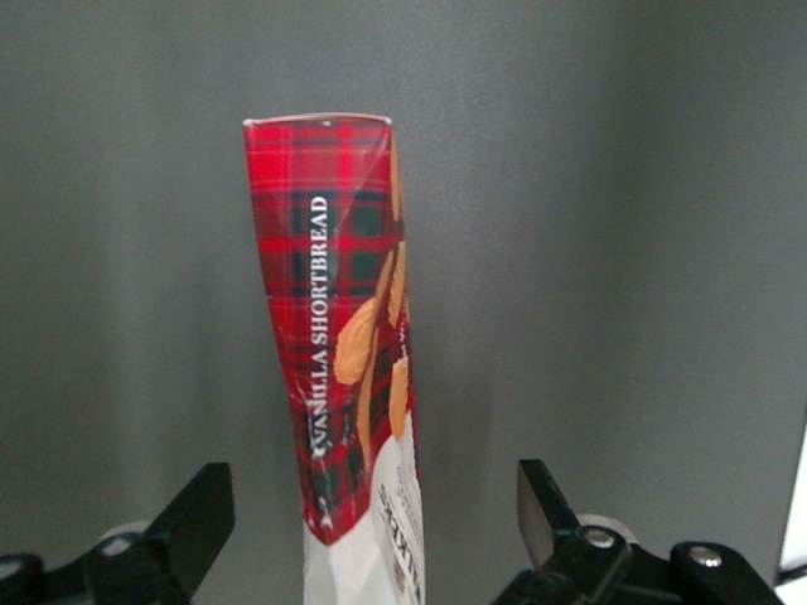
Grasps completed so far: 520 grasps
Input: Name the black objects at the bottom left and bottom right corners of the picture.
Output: Gripper fingers
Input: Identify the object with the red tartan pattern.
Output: It is a package of vanilla shortbread.
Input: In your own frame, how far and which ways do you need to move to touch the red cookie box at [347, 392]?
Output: Left: 1cm / up: 3cm / back: 1cm.
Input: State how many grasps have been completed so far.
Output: 520 grasps
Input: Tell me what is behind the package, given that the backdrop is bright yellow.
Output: The backdrop is gray, not yellow; it's a plain surface.
